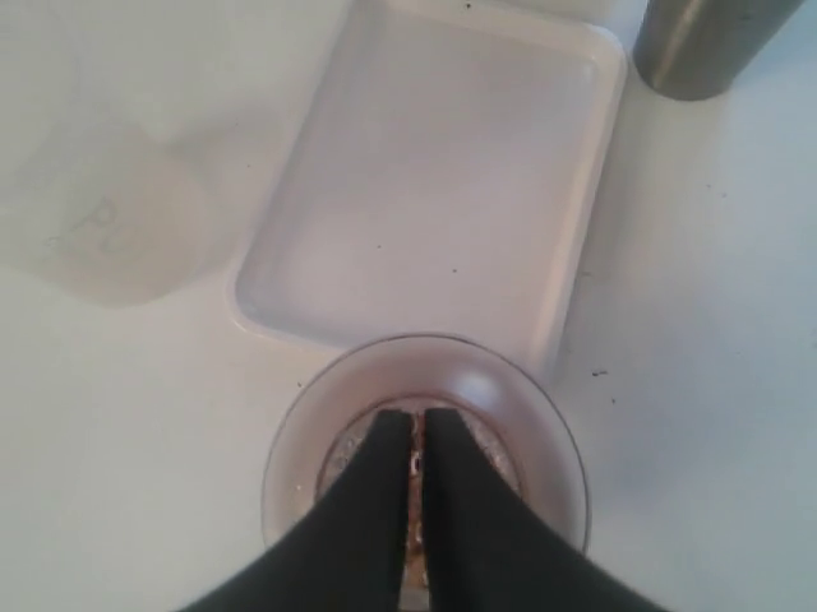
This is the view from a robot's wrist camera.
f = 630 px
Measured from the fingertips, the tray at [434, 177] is 10 in away.
